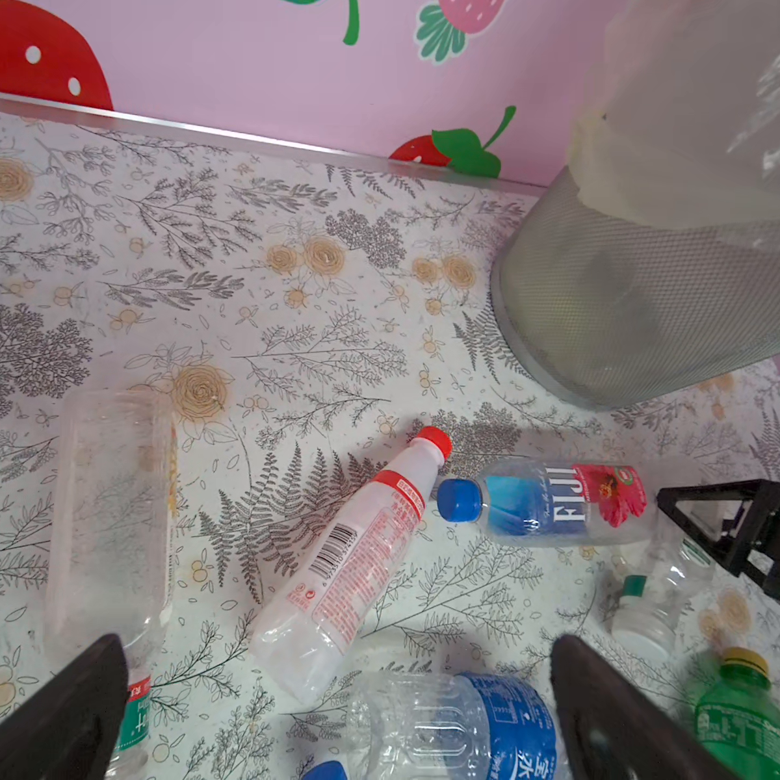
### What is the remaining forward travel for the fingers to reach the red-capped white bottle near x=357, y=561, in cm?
13.8 cm along the approach axis.

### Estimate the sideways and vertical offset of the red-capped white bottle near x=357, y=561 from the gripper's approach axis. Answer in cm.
It's 0.7 cm right and 11.5 cm down in the gripper's frame.

